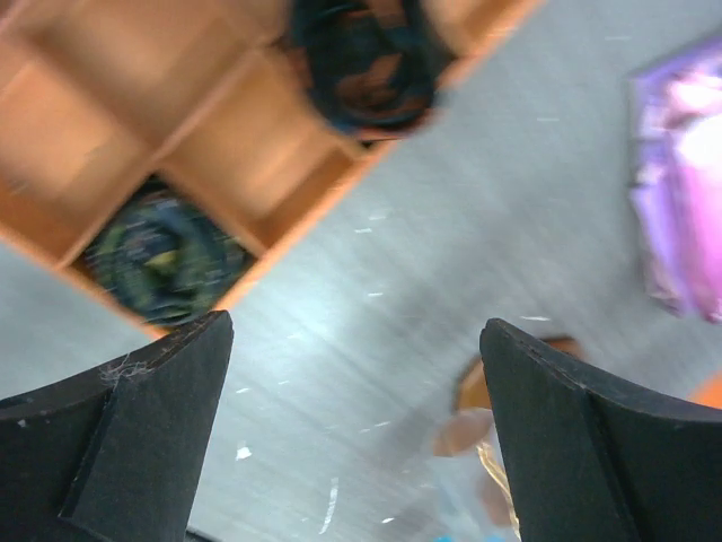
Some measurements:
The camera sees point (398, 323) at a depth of 38 centimetres.
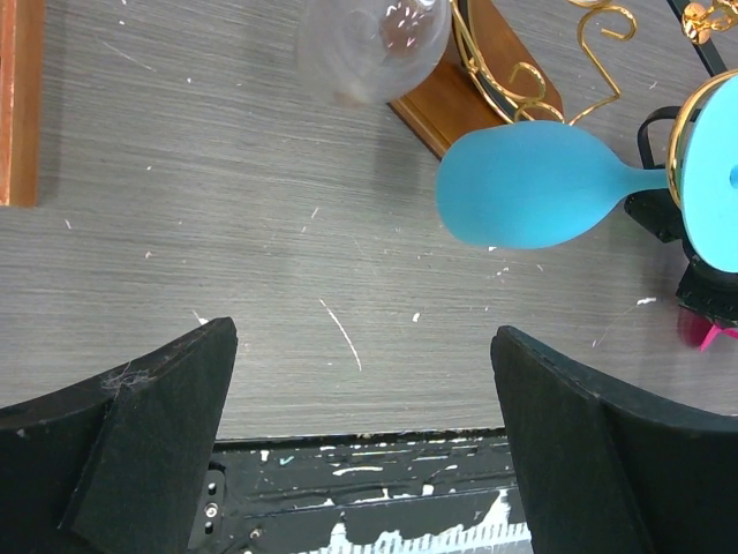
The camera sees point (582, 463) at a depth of 9 centimetres.
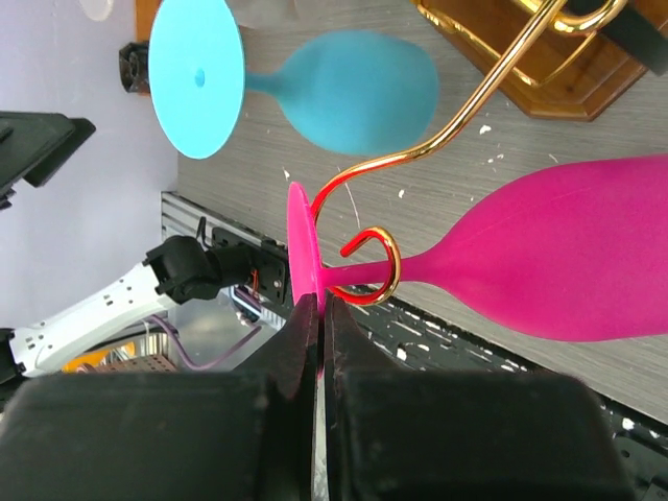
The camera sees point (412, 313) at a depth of 45 centimetres.
